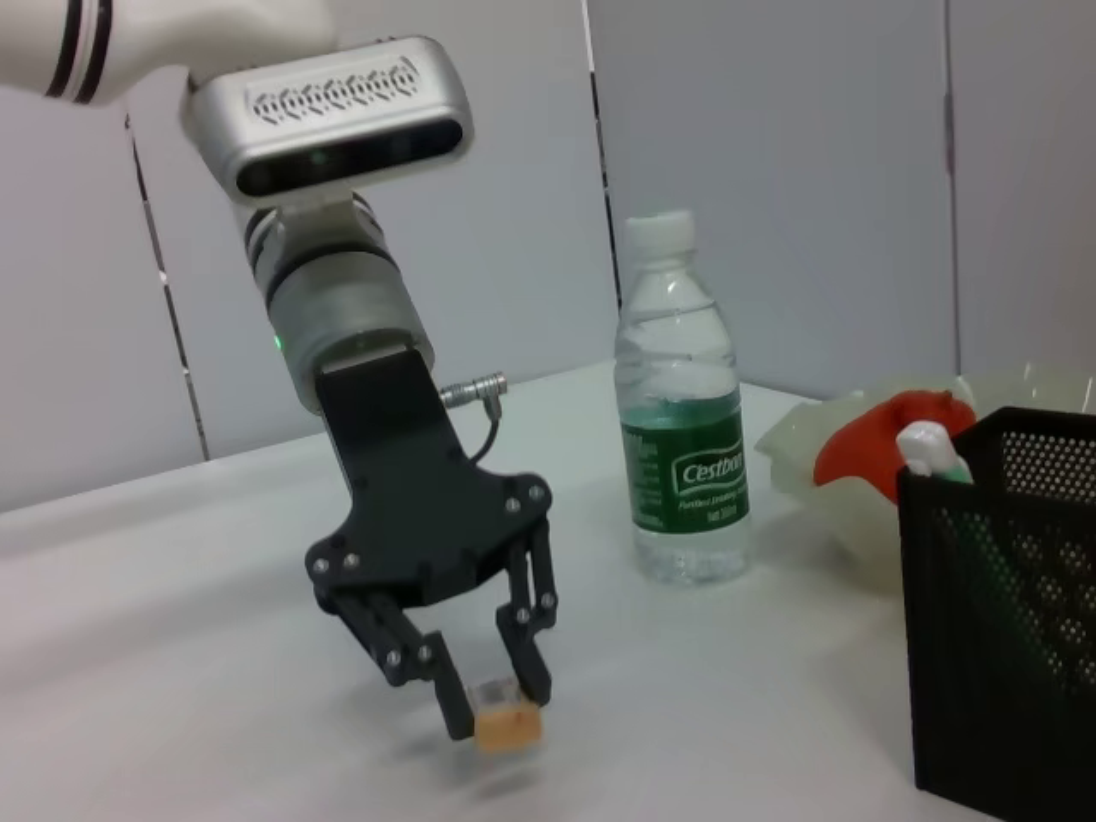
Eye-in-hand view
Teleop here, how wide is the bottle cap so I can set the jaws?
19 millimetres.
Guess how far the pen holder is from the lens.
295 millimetres.
How far is the bottle cap at (663, 235) from the pen holder at (999, 548)?
228 millimetres.
